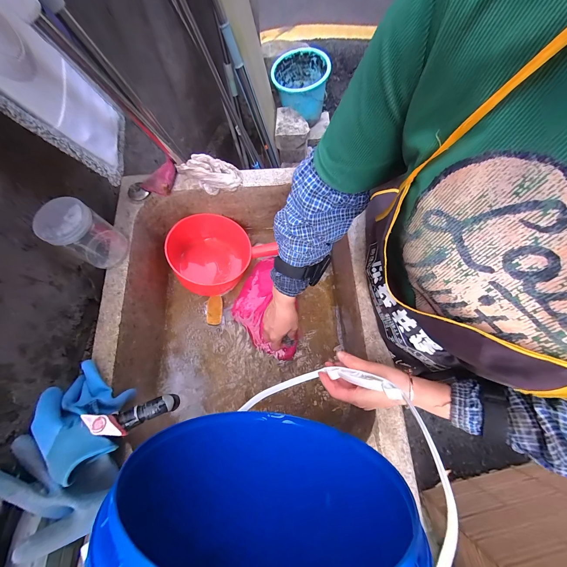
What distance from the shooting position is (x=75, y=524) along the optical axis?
308 millimetres

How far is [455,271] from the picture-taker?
0.196 metres

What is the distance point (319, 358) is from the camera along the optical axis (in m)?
0.611

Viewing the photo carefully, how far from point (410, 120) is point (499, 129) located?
0.200 ft

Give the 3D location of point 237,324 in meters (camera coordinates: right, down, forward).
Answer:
(-0.121, 0.107, 0.642)

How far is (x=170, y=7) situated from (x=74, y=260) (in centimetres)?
79.8

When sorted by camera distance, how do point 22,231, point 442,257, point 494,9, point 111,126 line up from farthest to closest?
point 111,126 → point 22,231 → point 442,257 → point 494,9

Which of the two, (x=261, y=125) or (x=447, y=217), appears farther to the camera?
(x=261, y=125)

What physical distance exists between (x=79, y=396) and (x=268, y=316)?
0.342 meters

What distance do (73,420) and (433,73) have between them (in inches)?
21.50

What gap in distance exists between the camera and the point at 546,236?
152mm

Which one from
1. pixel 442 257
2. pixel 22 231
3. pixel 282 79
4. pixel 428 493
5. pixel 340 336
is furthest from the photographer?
pixel 282 79

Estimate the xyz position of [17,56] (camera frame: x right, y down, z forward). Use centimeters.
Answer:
(-31.8, -27.1, 29.5)

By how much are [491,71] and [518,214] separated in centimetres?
8.6

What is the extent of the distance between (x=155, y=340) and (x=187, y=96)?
0.994 meters

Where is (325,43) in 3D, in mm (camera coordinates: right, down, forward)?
(297, -1697, 1744)

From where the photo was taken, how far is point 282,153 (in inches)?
56.32

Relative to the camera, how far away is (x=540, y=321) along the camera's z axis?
0.549 ft

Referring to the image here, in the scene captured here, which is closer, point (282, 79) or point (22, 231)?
point (22, 231)

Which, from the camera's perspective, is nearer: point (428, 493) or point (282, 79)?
point (428, 493)

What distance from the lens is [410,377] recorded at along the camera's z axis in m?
0.357

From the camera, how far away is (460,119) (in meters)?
0.165

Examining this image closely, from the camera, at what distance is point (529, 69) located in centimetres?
13.2
